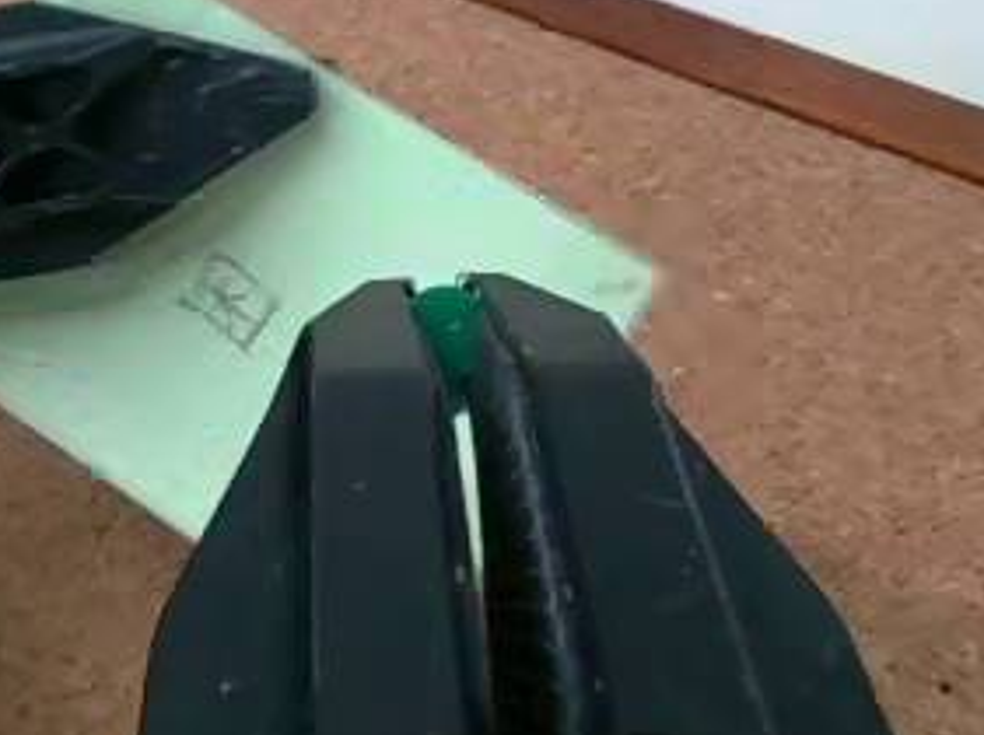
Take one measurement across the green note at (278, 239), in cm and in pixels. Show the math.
Actual size ≈ 4.7 cm
Opposite edges: (125, 490), (367, 96)
Size in the image = sqrt((367 - 125)^2 + (490 - 96)^2) = 462 px
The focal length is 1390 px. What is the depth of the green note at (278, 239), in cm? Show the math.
Depth = focal length * actual size / size in the image = 1390 * 4.7 / 462 = 14.1 cm
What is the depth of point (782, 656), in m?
0.064
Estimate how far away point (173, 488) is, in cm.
13.8
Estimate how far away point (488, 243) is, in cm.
13.8
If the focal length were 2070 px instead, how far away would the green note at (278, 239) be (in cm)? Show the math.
Depth = focal length * actual size / size in the image = 2070 * 4.7 / 462 = 21.1 cm
